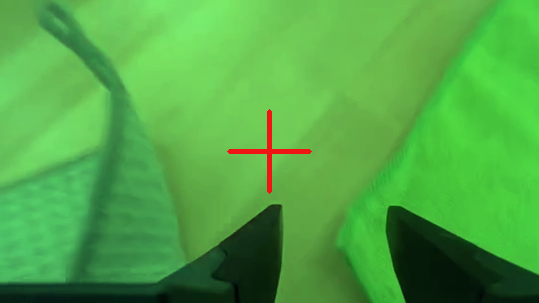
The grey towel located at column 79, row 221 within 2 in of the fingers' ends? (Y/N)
N

